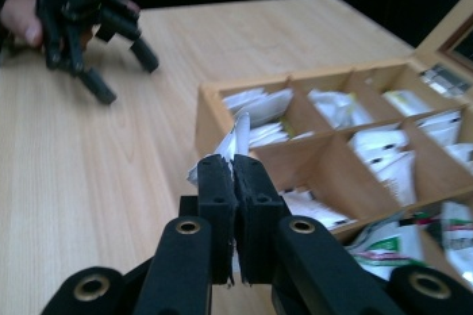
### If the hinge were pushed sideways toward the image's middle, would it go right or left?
Left

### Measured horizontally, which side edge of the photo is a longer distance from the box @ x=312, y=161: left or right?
Left

